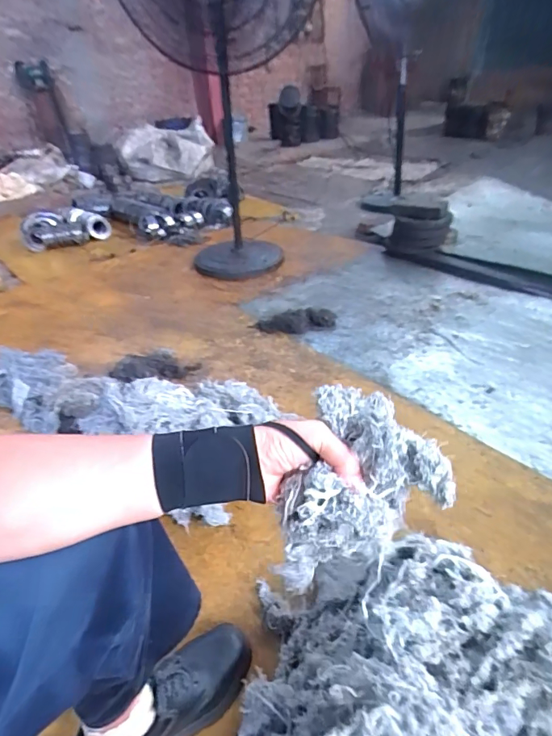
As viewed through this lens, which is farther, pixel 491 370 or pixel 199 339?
pixel 199 339

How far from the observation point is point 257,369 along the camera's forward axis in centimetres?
139.3

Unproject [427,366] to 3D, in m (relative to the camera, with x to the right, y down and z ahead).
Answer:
(0.435, -0.003, 1.293)

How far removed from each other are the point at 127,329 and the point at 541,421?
1378 mm

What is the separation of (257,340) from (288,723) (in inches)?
43.10

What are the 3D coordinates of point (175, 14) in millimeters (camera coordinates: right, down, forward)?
(-428, -1506, 1915)

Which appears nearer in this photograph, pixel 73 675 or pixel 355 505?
pixel 355 505

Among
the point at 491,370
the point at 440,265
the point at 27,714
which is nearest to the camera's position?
the point at 27,714

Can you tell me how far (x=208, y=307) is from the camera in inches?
69.61

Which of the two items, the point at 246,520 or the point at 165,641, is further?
the point at 246,520

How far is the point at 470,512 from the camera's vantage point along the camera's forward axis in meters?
0.888

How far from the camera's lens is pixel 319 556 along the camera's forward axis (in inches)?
16.09

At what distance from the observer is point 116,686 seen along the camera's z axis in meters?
0.456

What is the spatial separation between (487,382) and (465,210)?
1494 millimetres

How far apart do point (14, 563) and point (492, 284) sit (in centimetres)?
173.4

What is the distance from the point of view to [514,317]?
1.480 meters

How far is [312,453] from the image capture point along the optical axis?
36.0cm

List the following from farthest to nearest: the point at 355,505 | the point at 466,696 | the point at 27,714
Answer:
1. the point at 466,696
2. the point at 27,714
3. the point at 355,505

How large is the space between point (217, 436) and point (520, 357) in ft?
4.020

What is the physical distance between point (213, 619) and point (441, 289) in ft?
4.444

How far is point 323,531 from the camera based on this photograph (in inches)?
13.18

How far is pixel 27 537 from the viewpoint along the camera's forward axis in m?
0.323

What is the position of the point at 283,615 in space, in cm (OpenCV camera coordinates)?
(1.3, 40.5, 73.7)
